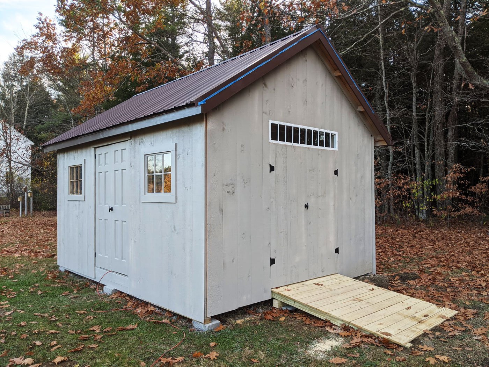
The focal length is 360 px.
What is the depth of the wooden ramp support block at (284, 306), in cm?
509.8
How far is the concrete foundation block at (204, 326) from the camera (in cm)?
437.5
